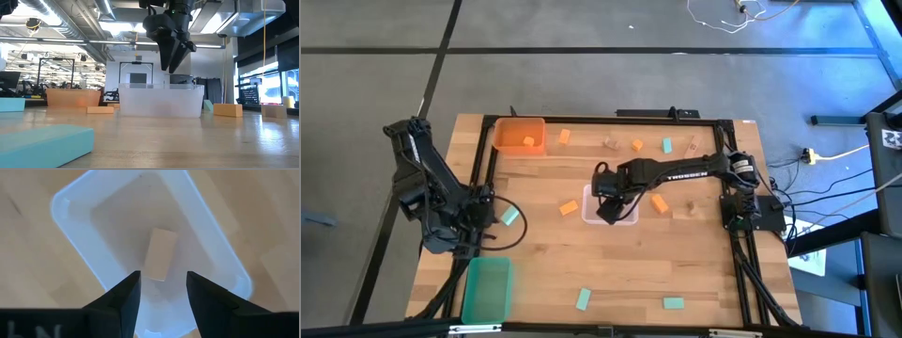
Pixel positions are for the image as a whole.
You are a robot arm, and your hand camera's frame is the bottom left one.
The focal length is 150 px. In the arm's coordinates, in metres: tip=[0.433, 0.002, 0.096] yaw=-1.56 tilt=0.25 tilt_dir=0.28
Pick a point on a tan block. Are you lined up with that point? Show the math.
Tan block: at (159, 254)
Spot straight below the gripper: (163, 260)
Offset right in the picture ≈ -0.005 m
Offset up in the picture ≈ 0.009 m
Picture right, in the arm's axes = (cos(yaw), sin(yaw)) = (cos(-1.56), sin(-1.56)) = (0.011, -1.000)
Picture up, in the arm's axes = (-sin(yaw), cos(yaw)) = (1.000, 0.011)
Move = offset right * picture right + offset up * picture up = -0.005 * (0.011, -1.000) + 0.009 * (1.000, 0.011) = (0.009, 0.005) m
Goal = tip + move = (0.433, 0.002) + (0.009, 0.005) = (0.442, 0.007) m
Length of the move = sqrt(0.009^2 + 0.005^2) = 0.010 m
Lined up (within 0.02 m)? 0.010 < 0.02, so yes
